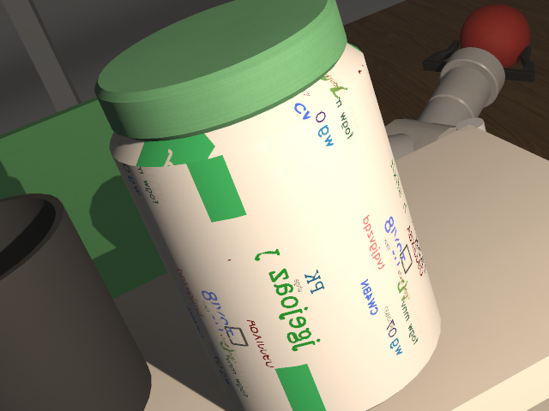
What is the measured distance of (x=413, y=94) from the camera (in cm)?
371.8

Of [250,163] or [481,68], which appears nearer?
[250,163]

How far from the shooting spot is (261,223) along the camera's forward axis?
0.218 m

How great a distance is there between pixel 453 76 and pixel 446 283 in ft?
2.089

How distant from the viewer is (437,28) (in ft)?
14.372

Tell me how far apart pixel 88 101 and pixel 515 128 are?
7.453ft

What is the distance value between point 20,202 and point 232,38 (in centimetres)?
12.5

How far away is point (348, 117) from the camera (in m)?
0.220

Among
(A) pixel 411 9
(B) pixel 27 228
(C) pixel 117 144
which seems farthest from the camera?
(A) pixel 411 9

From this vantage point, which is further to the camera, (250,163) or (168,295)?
(168,295)

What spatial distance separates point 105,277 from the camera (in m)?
1.303

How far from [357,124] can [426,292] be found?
7.0cm

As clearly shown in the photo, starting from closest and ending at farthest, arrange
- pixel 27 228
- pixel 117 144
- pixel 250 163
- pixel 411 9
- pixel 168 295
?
pixel 250 163 < pixel 117 144 < pixel 27 228 < pixel 168 295 < pixel 411 9

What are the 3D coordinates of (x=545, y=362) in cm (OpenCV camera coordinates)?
(8.6, 5.0, 25.5)

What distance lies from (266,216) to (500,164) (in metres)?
0.184

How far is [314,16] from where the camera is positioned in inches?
8.54

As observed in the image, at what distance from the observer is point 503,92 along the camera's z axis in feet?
11.224

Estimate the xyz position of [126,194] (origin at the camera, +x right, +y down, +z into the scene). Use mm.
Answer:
(-231, -17, 1254)

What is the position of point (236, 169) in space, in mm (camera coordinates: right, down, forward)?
(-10, -9, 210)

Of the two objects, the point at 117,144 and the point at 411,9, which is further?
the point at 411,9

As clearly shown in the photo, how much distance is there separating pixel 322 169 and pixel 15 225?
5.90 inches

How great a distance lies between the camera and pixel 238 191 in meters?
0.213

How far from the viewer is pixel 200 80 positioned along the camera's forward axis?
20.4 centimetres
